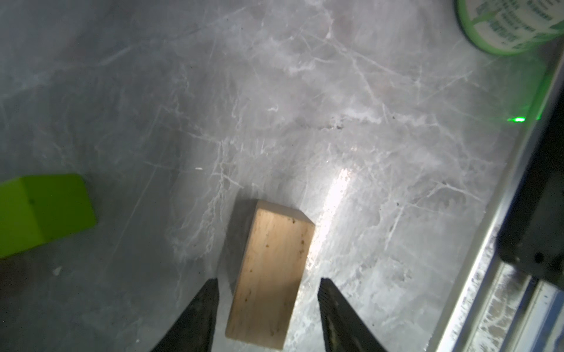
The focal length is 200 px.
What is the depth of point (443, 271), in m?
0.127
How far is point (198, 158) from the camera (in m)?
0.117
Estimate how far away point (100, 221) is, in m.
0.115
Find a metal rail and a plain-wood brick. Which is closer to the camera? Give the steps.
Metal rail: pixel (483, 238), depth: about 12.7 cm
Plain-wood brick: pixel (272, 274), depth: about 8.7 cm
Depths: 8.7 < 12.7
Answer: plain-wood brick
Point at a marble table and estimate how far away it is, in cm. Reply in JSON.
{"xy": [305, 106], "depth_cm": 12.0}
